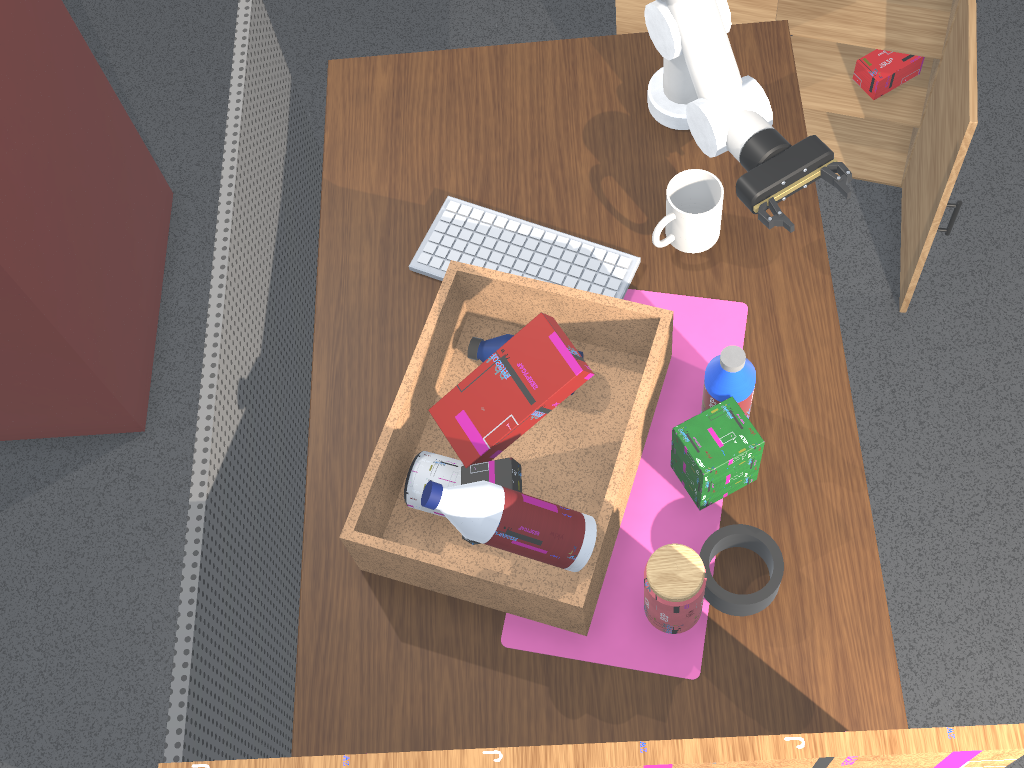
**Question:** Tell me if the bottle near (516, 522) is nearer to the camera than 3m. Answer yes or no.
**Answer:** yes

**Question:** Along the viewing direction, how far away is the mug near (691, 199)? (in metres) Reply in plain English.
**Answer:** Somewhere near 1.74m.

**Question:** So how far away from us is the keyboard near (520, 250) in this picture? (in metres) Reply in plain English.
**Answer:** It's roughly 1.74m from the lens.

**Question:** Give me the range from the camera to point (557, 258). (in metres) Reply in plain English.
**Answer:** Estimated at 1.72m.

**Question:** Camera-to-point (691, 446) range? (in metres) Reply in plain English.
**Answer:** Roughly 1.47m.

